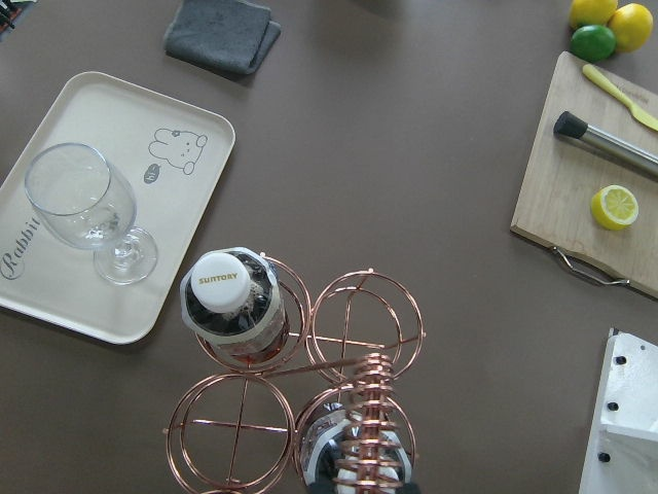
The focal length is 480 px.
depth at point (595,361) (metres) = 0.61
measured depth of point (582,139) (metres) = 0.69
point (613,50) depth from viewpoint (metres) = 0.75
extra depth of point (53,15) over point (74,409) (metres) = 0.14
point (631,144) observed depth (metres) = 0.72
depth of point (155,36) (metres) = 0.65
